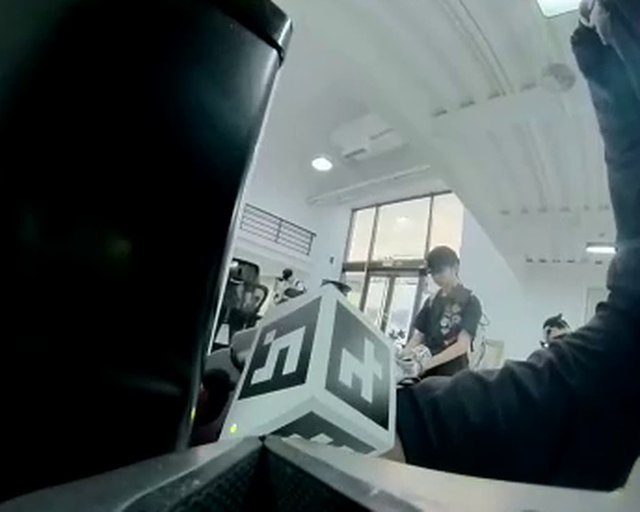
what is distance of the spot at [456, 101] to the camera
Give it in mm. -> 2071mm
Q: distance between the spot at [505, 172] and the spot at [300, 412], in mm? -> 3341mm
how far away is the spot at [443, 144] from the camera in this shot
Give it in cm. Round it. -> 239cm
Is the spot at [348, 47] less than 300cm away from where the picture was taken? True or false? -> true
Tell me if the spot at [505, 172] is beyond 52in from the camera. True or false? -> true
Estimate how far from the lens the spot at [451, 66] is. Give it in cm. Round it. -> 178cm
